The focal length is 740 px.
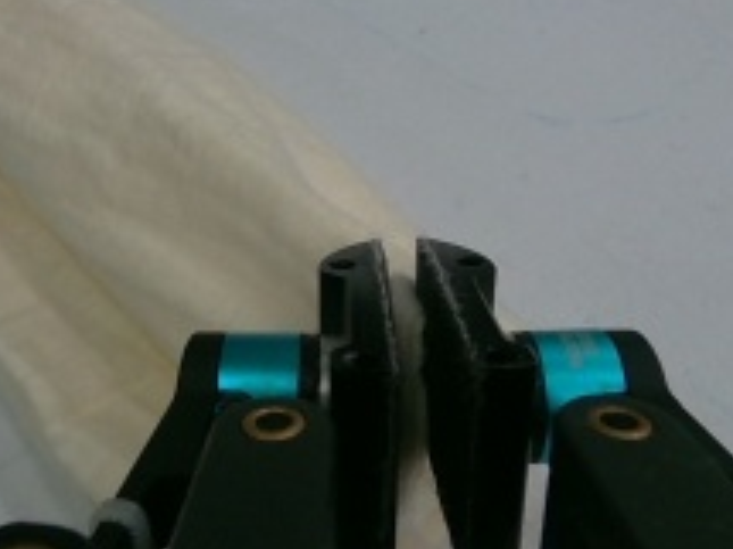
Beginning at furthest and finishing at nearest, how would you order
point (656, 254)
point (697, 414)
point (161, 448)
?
point (656, 254)
point (697, 414)
point (161, 448)

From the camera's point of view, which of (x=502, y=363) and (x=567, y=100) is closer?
(x=502, y=363)

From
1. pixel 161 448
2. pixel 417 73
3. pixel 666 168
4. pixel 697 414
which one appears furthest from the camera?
pixel 417 73

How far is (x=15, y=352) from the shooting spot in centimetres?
14.6

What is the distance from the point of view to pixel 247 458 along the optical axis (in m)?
0.064

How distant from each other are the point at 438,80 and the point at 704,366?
0.115m

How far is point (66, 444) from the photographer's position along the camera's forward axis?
128 mm

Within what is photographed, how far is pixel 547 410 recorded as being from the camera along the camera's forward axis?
0.264 ft

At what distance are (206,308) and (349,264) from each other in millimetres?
38

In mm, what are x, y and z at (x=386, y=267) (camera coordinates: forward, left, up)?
(110, -3, 1)

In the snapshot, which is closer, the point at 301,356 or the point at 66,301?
the point at 301,356

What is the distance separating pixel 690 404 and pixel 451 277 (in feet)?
0.287

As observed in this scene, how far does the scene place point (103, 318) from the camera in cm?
15.3

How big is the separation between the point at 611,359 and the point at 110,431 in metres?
0.089

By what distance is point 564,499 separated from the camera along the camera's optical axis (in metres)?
0.070

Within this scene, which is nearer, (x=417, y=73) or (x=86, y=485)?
(x=86, y=485)

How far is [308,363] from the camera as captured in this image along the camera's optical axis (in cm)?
8.4

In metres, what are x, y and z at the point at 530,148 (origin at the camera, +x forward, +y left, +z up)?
(0.210, -0.045, 0.035)

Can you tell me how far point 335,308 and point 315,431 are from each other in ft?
0.089

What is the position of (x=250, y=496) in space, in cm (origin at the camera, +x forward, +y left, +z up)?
(5.9, 0.9, -1.8)

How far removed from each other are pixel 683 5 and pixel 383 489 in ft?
0.821

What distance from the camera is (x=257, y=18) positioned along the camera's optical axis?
0.247m

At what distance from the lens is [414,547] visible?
0.128 meters
